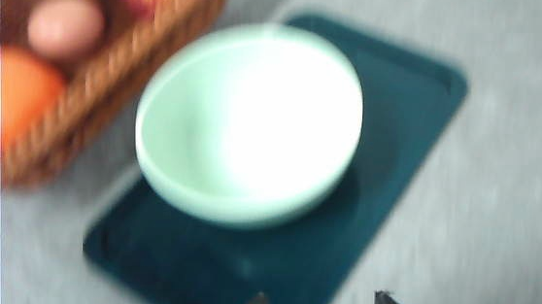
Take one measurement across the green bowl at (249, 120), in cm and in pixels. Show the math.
Physical span ≈ 13.2 cm
Edges: (136, 126), (360, 126)
Apparent span = 360 - 136 = 224 px
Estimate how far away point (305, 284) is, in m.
0.270
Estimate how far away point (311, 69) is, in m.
0.287
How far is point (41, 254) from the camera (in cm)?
29.6
